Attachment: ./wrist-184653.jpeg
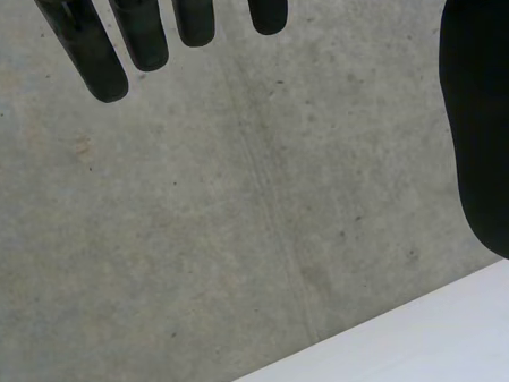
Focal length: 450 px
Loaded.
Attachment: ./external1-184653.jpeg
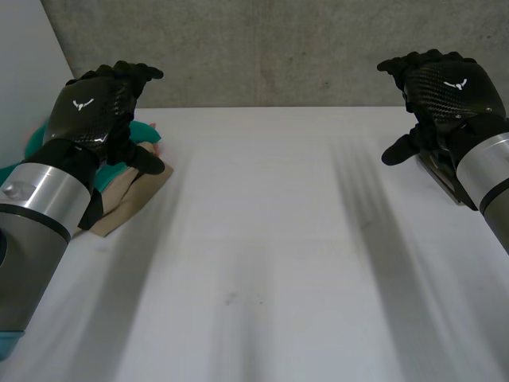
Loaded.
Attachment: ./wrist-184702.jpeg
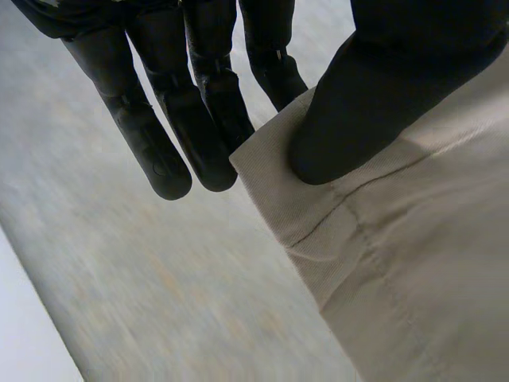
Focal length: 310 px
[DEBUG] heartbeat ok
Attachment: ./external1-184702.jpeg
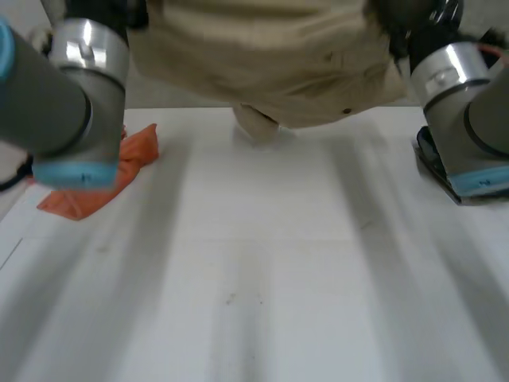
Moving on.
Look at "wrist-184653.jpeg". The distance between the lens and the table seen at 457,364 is 19.7 inches.
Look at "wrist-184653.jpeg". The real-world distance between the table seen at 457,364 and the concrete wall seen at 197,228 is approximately 15.8 inches.
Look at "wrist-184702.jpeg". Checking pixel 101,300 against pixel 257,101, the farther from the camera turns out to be pixel 257,101.
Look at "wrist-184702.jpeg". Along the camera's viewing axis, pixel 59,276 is 24.4 inches out.
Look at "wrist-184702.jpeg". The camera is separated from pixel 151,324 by 22.5 inches.
